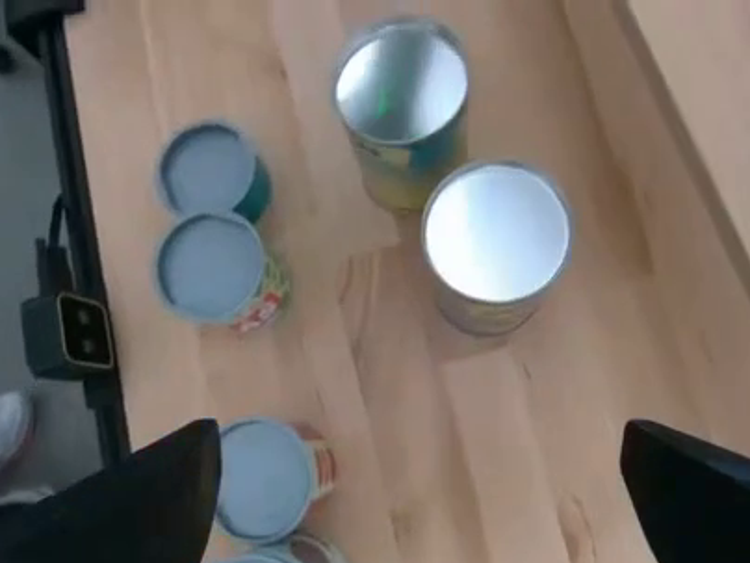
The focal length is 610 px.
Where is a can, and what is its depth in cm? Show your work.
Pixel: (401, 77)
Opposite edges: (338, 114), (465, 114)
Size in pixels = 465 − 338 = 127 px
Actual size ≈ 6.0 cm
Depth = focal length × actual size ÷ size in pixels = 610 × 6.0 ÷ 127 = 28.8 cm
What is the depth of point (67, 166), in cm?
41.4
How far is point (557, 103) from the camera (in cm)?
37.4
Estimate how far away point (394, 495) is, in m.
0.351
